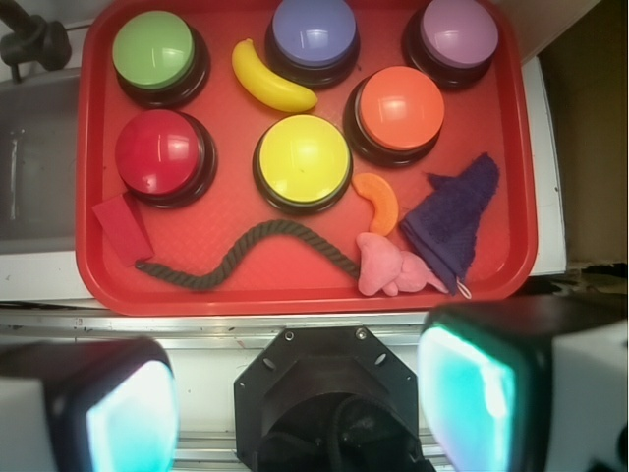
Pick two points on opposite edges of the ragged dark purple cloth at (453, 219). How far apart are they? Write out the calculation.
Physical span ≈ 5.3 cm
Edges: (416, 207), (477, 227)
Apparent span = √((477 - 416)² + (227 - 207)²) = 64 px
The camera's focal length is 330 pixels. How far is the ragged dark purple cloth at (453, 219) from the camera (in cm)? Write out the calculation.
Distance from the camera = focal length × physical span / apparent span = 330 × 5.3 / 64 = 27.3 cm
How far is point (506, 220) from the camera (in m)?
0.299
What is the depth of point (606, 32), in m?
0.239
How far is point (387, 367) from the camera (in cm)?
27.0
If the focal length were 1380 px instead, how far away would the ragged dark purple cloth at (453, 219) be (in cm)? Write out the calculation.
Distance from the camera = focal length × physical span / apparent span = 1380 × 5.3 / 64 = 114.3 cm
